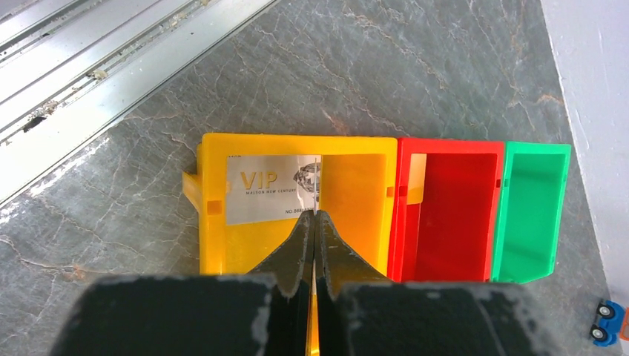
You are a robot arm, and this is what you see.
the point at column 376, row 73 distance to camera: 28.5 centimetres
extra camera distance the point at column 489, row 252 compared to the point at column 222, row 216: 12.3 centimetres
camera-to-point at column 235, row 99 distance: 22.5 centimetres
